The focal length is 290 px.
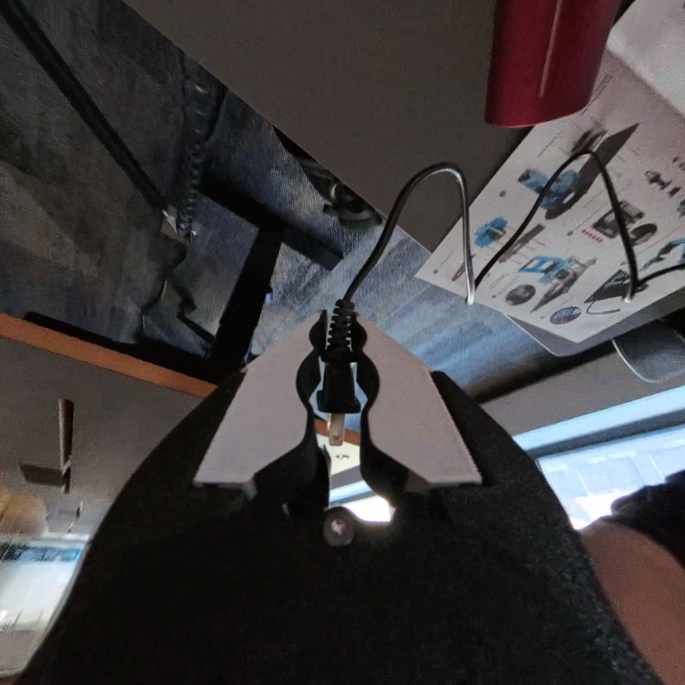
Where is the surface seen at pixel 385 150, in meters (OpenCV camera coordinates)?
(0.036, -0.161, 0.241)

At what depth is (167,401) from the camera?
1.596 feet

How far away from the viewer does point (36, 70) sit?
0.734 m

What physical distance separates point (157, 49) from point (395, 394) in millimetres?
1061

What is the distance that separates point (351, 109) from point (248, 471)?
26.2cm

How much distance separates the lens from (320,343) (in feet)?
0.393

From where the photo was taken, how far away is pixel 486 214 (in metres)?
0.275

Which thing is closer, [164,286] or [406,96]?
[406,96]

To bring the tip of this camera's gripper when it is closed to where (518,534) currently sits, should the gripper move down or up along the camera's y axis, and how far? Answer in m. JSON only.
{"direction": "down", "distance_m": 0.051}

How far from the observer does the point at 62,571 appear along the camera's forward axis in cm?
441.4

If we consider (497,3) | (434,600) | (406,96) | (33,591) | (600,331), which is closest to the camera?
(434,600)

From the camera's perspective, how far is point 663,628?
20.9cm

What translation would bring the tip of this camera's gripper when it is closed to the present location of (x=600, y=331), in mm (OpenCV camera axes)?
(357, -1, 246)

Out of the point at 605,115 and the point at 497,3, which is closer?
the point at 497,3

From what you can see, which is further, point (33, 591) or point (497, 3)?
point (33, 591)

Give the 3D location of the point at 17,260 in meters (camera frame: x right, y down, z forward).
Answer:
(-1.326, -0.335, 1.172)

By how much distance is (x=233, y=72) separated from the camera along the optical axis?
207mm

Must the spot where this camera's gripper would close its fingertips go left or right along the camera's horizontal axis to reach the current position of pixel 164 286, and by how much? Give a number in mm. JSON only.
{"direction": "left", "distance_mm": 784}

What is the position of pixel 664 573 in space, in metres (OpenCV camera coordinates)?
(0.249, 0.179, 0.222)

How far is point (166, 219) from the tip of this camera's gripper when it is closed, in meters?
1.157

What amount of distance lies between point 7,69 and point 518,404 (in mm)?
2399

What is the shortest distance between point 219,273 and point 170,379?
2.814ft

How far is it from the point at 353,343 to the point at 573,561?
0.306 feet

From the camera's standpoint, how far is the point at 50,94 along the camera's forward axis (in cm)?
77.0

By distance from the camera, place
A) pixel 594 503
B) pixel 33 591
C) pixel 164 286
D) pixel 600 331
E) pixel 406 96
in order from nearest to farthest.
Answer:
pixel 406 96 → pixel 600 331 → pixel 164 286 → pixel 594 503 → pixel 33 591

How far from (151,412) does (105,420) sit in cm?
11.9

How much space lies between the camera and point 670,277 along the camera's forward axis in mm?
326
